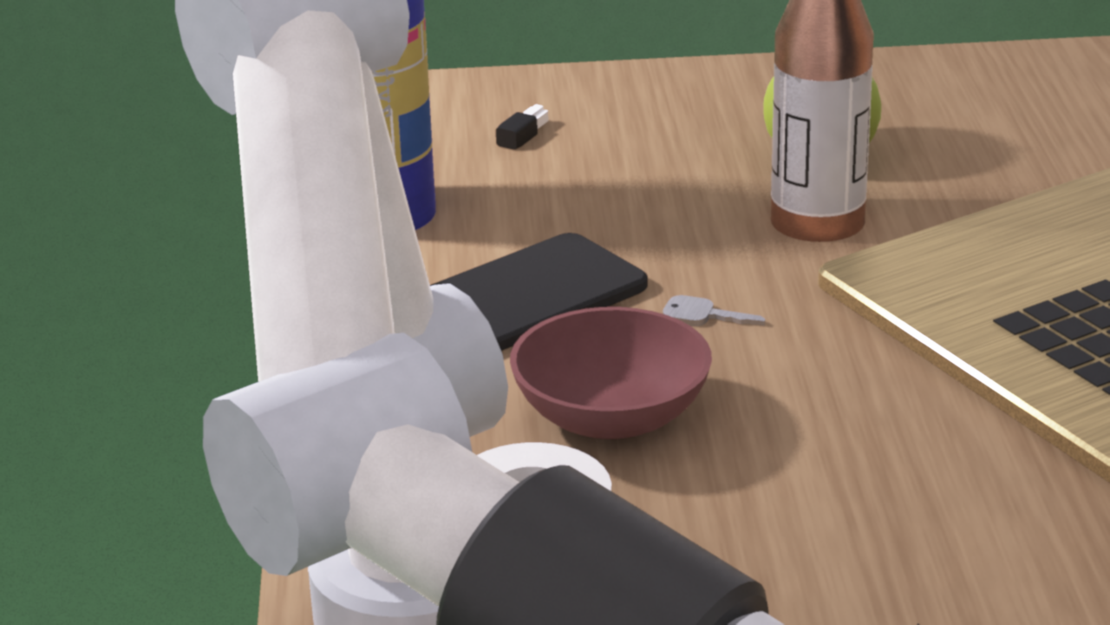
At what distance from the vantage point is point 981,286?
113.6 centimetres

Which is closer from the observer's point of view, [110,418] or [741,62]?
[741,62]

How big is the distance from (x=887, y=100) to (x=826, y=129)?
197mm

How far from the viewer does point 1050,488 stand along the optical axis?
1.002 meters

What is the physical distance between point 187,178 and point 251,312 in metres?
0.350

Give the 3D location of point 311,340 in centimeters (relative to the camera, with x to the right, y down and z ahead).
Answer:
(-7.8, 0.9, 73.4)

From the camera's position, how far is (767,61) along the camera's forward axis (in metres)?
1.413

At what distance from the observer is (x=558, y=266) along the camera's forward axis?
3.846ft

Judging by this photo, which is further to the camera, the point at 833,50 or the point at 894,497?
the point at 833,50

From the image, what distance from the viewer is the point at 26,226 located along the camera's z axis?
2654mm

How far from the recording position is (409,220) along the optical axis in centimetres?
86.1

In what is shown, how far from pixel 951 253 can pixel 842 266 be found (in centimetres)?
5.8

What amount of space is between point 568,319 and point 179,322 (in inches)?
56.19

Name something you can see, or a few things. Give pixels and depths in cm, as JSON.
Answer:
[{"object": "key", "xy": [705, 311], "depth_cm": 113.8}, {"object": "plug", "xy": [520, 128], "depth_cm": 130.9}]

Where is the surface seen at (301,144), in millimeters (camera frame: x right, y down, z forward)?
(-87, -58, 782)

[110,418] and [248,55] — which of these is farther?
[110,418]

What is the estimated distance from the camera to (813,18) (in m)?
1.151

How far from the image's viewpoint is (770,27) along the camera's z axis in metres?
3.113
